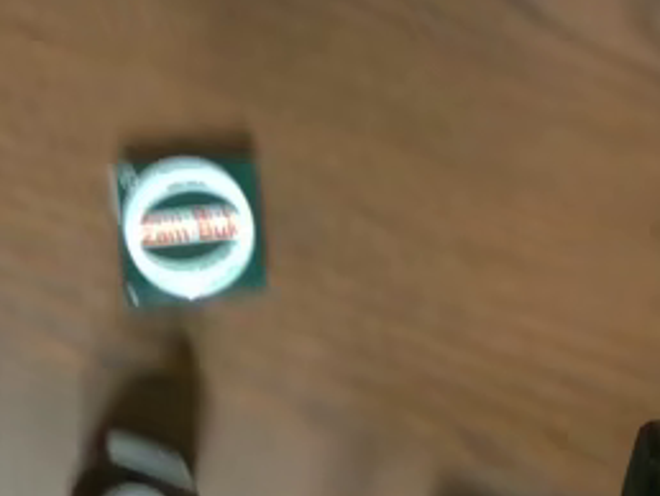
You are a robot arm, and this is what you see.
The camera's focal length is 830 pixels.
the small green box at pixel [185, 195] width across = 6.3 cm
